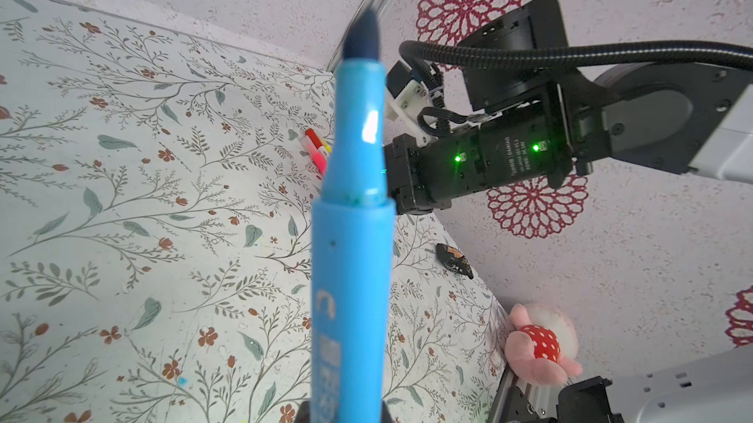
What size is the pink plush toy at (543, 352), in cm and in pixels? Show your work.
Actual span ≈ 14.6 cm
Opposite edges: (543, 305), (543, 384)
Span in pixels = 384 - 305 = 79 px
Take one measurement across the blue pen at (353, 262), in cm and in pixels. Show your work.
Actual span ≈ 1.4 cm
Opposite edges: (312, 261), (391, 263)
Span in pixels = sqrt((391 - 312)^2 + (263 - 261)^2) = 79 px
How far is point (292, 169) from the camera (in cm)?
45.1
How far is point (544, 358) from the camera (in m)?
0.479
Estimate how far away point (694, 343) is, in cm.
49.9
